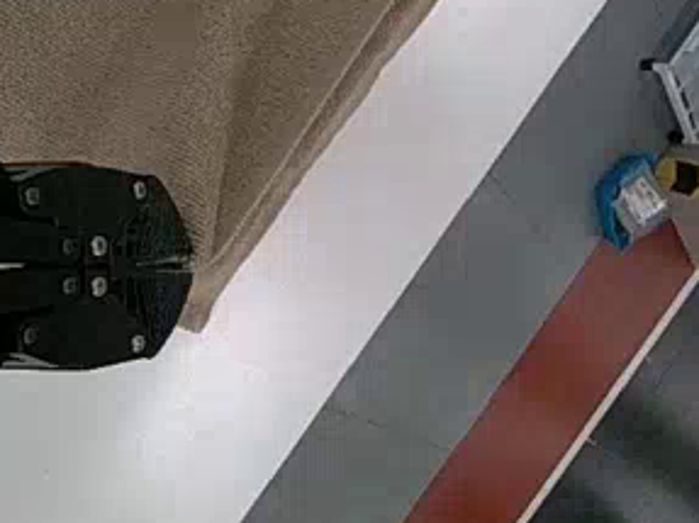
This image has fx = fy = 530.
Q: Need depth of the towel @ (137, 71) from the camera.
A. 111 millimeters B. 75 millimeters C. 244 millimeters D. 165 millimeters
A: C
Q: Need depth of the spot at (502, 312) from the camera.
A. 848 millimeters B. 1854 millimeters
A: B
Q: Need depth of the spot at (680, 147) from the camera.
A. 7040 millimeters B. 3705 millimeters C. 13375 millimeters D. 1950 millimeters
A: D
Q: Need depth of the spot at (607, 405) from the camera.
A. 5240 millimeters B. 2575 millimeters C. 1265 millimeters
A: B
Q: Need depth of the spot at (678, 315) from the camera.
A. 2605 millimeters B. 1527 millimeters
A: A
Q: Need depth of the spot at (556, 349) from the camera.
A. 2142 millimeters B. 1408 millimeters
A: A
